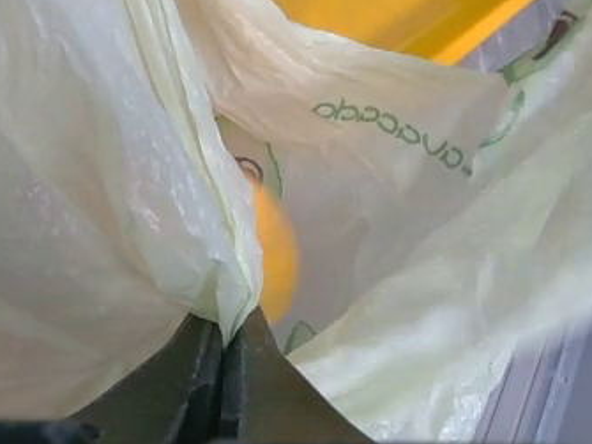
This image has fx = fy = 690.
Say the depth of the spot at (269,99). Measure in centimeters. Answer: 27.4 centimeters
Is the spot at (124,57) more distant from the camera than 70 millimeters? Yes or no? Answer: yes
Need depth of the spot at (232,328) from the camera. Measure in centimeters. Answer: 12.2 centimeters
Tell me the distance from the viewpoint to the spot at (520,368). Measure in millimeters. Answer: 507 millimeters
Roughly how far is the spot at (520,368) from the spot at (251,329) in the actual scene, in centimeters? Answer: 43.1 centimeters
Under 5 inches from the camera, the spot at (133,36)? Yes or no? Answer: no
